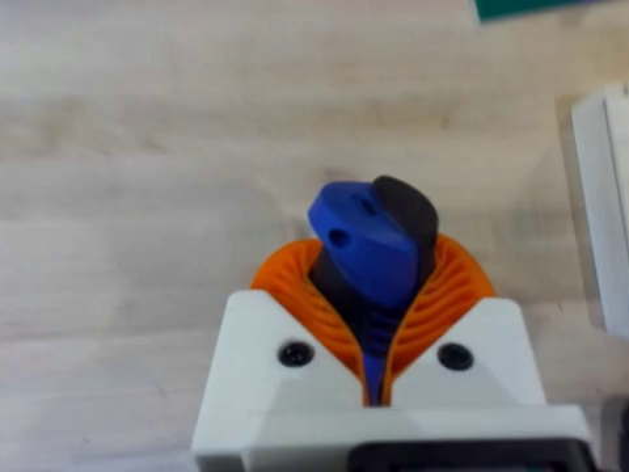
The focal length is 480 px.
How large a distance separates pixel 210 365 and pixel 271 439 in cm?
29.1

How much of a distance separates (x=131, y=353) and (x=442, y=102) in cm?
32.0

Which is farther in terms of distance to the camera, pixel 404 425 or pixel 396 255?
pixel 396 255

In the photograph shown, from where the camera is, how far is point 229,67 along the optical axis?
1.346 feet

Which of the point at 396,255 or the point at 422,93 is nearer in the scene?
the point at 396,255

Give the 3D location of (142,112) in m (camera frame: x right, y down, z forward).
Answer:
(-0.141, -0.102, 0.408)

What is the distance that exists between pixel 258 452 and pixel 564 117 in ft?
1.297

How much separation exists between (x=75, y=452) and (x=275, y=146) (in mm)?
276

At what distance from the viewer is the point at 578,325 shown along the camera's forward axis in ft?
1.210

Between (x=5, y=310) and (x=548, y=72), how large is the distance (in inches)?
18.88

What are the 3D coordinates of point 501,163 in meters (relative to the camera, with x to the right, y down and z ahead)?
(0.157, -0.061, 0.389)

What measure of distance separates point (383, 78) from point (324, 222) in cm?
27.6

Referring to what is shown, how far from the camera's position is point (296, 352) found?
0.433 ft

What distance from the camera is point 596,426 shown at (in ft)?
1.178

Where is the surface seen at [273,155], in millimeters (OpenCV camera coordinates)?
(-33, -67, 399)

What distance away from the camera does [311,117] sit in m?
0.402

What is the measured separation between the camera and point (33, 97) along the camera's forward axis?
0.413m

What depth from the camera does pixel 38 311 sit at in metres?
0.389

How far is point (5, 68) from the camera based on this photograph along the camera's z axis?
16.44 inches

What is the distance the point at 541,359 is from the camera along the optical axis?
36.7 centimetres

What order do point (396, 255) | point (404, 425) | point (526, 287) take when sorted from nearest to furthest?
point (404, 425) < point (396, 255) < point (526, 287)

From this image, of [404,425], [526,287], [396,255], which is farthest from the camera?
[526,287]

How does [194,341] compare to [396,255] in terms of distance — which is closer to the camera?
[396,255]
